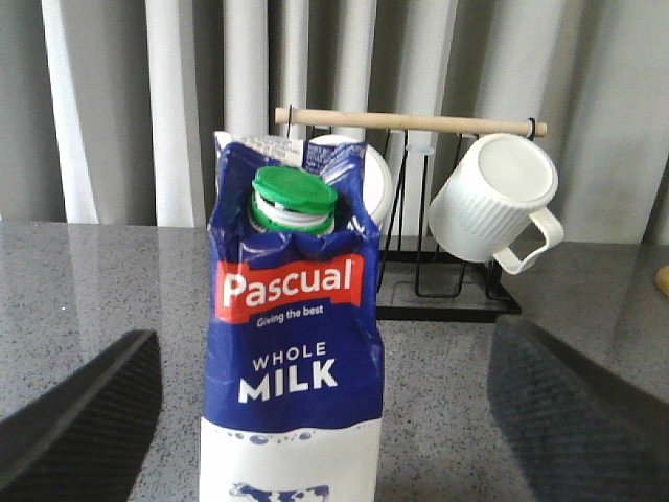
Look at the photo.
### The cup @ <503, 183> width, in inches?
3.9 in

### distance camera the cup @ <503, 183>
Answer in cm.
40.4 cm

